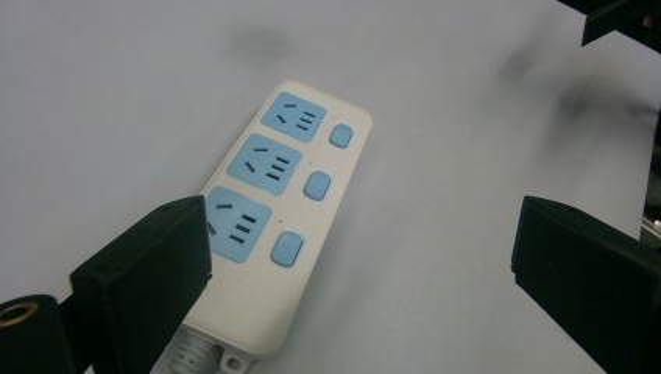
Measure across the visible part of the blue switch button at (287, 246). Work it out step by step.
Physical size: about 1.7 cm
Edges: (279, 264), (294, 233)
Apparent size = sqrt((294 - 279)^2 + (264 - 233)^2) = 34 px
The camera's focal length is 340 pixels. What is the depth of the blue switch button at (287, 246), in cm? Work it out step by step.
Depth = focal length * physical size / apparent size = 340 * 1.7 / 34 = 17.0 cm
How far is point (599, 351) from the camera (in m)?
0.068
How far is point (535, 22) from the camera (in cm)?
41.8
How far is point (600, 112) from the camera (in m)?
0.341
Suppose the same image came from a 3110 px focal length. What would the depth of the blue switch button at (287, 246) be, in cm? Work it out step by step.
Depth = focal length * physical size / apparent size = 3110 * 1.7 / 34 = 155.5 cm
